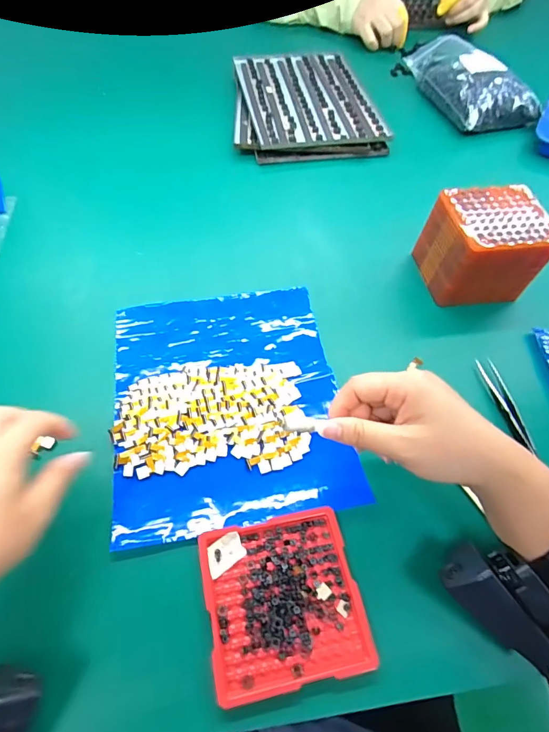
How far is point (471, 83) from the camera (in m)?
0.60
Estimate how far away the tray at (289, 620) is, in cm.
28.1
